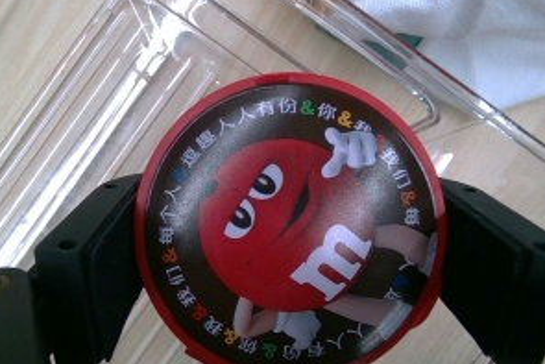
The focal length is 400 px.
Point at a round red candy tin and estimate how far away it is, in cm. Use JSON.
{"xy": [290, 209], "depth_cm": 7.5}
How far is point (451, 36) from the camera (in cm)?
11.4
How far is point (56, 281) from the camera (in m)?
0.065
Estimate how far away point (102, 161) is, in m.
0.162
